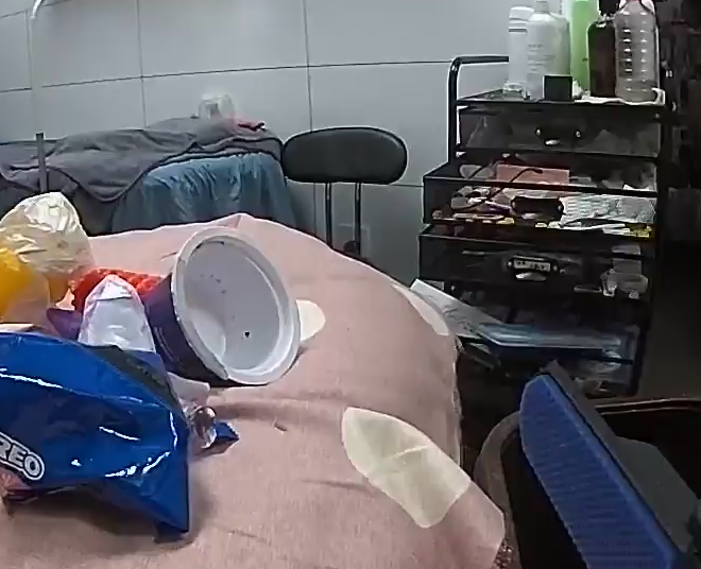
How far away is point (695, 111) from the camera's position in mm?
2937

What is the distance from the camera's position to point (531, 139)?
3.149 ft

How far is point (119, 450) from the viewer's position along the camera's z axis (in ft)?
0.726

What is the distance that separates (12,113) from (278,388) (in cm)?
238.0

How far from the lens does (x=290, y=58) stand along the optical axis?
1.638 m

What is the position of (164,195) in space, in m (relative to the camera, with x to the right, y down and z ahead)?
(-0.352, -0.166, 1.195)

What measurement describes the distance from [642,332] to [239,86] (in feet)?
4.134

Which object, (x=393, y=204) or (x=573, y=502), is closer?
(x=573, y=502)

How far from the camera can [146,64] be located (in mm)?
1858

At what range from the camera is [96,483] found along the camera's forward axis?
8.37 inches

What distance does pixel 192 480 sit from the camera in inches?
10.31

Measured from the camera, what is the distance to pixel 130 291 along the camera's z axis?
289mm

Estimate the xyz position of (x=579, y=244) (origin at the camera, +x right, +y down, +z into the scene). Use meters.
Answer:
(0.302, -0.045, 0.824)

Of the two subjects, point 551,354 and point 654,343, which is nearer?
point 551,354

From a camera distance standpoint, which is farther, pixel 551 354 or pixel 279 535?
pixel 551 354

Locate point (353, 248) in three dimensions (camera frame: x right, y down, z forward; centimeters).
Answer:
(0.7, -8.8, 162.1)

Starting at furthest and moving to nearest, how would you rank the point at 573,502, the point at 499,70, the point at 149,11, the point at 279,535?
the point at 149,11 → the point at 499,70 → the point at 279,535 → the point at 573,502

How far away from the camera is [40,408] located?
0.689ft

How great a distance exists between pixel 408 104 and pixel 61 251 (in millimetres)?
1271

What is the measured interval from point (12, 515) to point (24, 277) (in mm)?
187

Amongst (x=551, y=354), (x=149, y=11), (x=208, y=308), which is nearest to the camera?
(x=208, y=308)

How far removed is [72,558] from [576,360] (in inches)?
31.98

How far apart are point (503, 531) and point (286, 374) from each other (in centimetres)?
15.7
